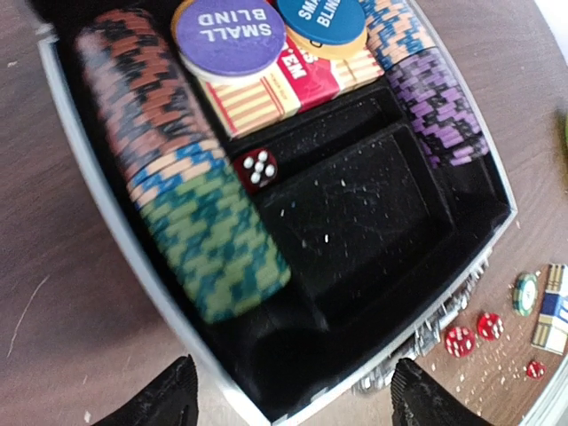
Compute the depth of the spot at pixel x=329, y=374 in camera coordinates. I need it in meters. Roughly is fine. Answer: 0.12
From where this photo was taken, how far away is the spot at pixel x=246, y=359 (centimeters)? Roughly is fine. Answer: 12
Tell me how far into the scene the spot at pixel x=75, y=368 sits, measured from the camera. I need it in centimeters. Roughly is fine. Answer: 11
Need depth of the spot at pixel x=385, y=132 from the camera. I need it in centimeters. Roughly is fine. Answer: 15
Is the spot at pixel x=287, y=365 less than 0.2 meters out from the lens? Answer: yes
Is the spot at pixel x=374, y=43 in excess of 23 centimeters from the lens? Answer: no
